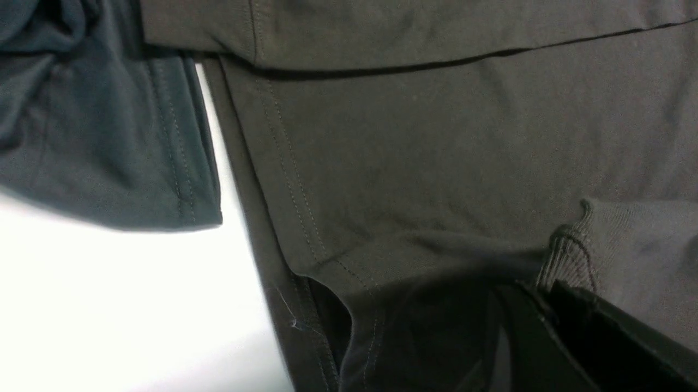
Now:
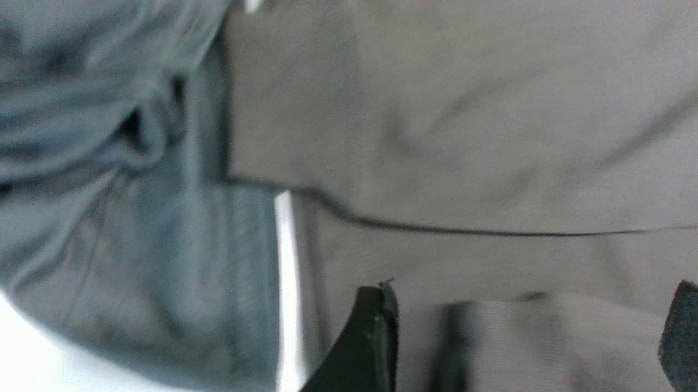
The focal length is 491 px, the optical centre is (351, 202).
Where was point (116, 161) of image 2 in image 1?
[47, 46]
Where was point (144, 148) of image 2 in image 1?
[68, 28]
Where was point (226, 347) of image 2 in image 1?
[174, 190]
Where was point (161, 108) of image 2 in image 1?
out of view
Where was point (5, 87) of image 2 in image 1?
out of view
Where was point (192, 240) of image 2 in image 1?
[127, 108]
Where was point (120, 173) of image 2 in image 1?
[56, 61]
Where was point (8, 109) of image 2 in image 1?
out of view
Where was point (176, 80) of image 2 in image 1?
out of view
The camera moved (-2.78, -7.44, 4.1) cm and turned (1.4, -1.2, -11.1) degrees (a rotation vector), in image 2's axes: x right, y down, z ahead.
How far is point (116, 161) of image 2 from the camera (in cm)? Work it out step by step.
Match in image 1: (47, 46)
Lens distortion: small
Without the rotation = (47, 46) rotated by (-1.4, 1.2, 11.1) degrees = (97, 8)
Shift in y = 8 - 161 = -153 px
Pixels from centre = 8 - 202 = -194 px
Depth = (focal length * move down - pixels from centre * move ahead) / shift = (491 * (-7.44) - (-194) * 4.1) / (-153) = (-3653.04 - (-795.4)) / (-153) = -2857.64 / (-153) = 18.7 cm
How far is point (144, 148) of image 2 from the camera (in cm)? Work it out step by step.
Match in image 1: (68, 28)
Lens distortion: small
Without the rotation = (68, 28) rotated by (-1.4, 1.2, 11.1) degrees = (121, -6)
Shift in y = -6 - 148 = -154 px
Pixels from centre = -6 - 202 = -208 px
Depth = (focal length * move down - pixels from centre * move ahead) / shift = (491 * (-7.44) - (-208) * 4.1) / (-154) = (-3653.04 - (-852.8)) / (-154) = -2800.24 / (-154) = 18.2 cm
